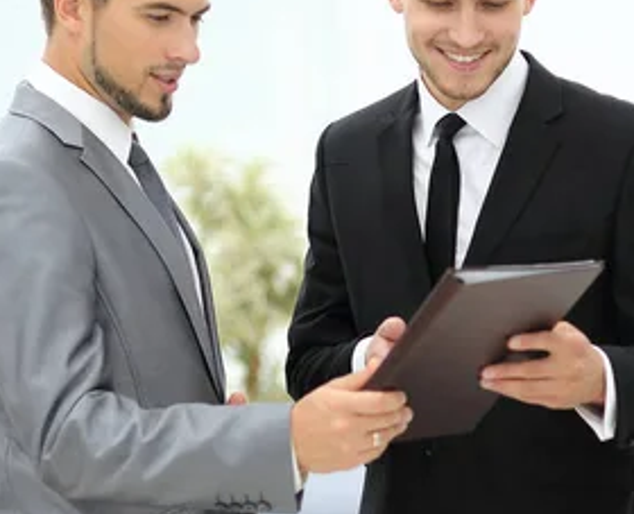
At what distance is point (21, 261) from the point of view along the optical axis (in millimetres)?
2199

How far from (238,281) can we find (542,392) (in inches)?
161

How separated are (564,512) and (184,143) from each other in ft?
17.5

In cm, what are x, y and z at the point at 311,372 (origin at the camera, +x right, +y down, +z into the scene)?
(-1, 15, 258)

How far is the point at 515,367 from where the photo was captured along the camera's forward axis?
2.22 meters

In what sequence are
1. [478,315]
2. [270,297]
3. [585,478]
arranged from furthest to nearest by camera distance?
[270,297] → [585,478] → [478,315]

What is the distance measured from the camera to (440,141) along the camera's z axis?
8.23 ft

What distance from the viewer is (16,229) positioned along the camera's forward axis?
7.24 ft

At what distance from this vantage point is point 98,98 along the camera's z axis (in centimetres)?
237

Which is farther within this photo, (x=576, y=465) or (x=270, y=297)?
(x=270, y=297)

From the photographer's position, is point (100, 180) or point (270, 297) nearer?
point (100, 180)

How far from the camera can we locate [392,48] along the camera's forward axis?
7.79m

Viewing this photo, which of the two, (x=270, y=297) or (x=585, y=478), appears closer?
(x=585, y=478)

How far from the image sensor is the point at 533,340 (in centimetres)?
219

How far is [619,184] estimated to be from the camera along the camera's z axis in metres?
2.41

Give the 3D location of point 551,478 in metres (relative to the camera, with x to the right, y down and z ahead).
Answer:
(0.29, 0.28, 2.44)

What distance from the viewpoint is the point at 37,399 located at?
2.18 metres

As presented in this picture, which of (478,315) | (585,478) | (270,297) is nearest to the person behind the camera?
(478,315)

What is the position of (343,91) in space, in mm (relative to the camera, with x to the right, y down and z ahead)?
(103, -658, 7740)

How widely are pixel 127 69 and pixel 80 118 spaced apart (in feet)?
0.28

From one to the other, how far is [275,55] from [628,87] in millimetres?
1403

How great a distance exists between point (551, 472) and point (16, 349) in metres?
0.70

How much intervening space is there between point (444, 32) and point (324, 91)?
5.31 meters
